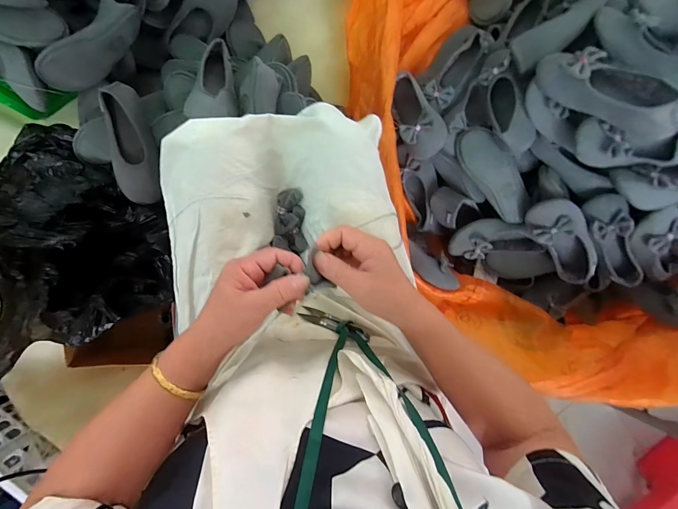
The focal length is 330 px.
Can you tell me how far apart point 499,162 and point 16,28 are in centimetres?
101.3

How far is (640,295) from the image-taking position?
837mm

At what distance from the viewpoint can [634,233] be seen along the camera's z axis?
0.750m

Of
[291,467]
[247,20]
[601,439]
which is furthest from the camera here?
[601,439]

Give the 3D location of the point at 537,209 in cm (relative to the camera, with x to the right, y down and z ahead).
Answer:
(44.6, -10.3, 76.0)

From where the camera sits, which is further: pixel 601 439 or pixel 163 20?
pixel 601 439

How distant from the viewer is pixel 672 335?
774 mm

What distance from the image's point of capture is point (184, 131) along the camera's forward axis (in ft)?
1.405

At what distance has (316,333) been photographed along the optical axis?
0.419m

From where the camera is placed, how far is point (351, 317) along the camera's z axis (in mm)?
440

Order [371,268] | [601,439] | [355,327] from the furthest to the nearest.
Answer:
[601,439] > [355,327] > [371,268]

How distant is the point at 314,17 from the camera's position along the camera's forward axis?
91.2 centimetres

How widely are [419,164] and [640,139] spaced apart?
0.396 m

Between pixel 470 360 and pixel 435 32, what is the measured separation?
0.867 meters

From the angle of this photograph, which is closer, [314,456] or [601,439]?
[314,456]

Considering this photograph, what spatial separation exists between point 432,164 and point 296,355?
63.6 cm

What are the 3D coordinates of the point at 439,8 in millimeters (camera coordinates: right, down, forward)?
(268, -664, 878)

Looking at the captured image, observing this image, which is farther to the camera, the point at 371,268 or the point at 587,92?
the point at 587,92

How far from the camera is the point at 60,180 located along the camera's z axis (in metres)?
0.629

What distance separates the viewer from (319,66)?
921 mm

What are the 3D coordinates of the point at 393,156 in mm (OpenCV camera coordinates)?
(121, -222, 740)

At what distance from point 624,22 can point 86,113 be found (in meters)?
1.122

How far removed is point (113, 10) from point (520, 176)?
0.931 m
